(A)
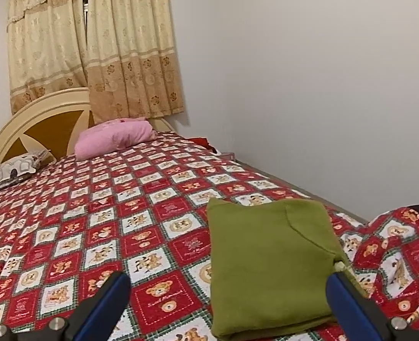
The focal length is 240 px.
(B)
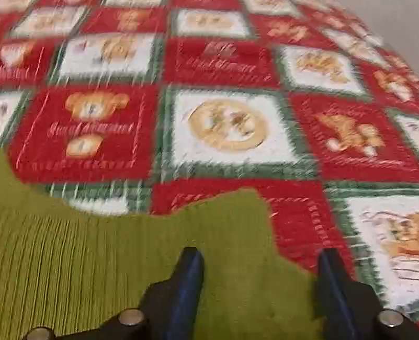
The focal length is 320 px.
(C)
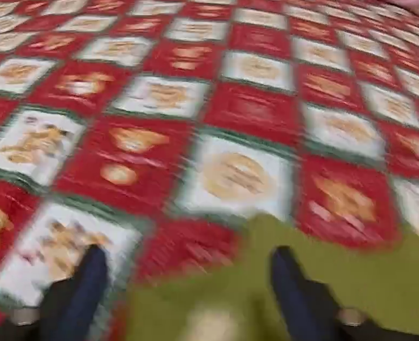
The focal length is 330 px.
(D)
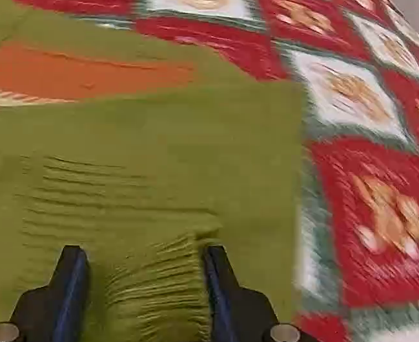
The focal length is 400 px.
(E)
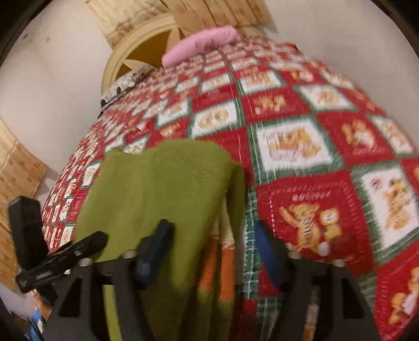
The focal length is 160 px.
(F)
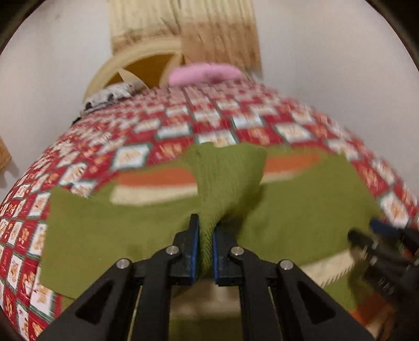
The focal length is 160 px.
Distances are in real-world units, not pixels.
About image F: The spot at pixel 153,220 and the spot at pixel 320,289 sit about 17.0 centimeters from each other.
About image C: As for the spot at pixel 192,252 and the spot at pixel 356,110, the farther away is the spot at pixel 356,110.
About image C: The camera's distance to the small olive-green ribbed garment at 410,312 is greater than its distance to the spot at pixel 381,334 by 11.2 centimeters.
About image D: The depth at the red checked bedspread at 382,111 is 24.2 centimeters.
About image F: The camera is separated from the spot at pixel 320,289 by 4.3 centimeters.
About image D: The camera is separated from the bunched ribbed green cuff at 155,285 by 11.7 centimeters.
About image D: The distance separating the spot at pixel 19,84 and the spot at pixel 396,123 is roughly 22.3 centimeters.
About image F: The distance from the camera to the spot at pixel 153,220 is 17.4 centimeters.
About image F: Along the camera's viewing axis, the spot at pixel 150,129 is 43.0 centimeters out.
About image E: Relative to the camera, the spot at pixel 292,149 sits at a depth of 14.9 centimeters.
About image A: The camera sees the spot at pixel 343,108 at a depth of 115.2 centimeters.
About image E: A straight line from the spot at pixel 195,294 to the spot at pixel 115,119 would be 76.2 centimeters long.
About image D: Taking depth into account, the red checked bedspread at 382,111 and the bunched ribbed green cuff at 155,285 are 19.5 centimeters apart.
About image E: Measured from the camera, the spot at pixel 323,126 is 14.8 centimeters away.
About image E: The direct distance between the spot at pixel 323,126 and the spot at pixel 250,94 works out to 14.3 centimeters.
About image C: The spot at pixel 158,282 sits 17.4 centimeters from the camera.
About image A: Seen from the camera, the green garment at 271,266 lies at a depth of 28.9 centimeters.
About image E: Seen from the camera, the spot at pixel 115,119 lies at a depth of 60.8 centimeters.
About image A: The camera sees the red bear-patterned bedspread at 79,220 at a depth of 60.0 centimeters.
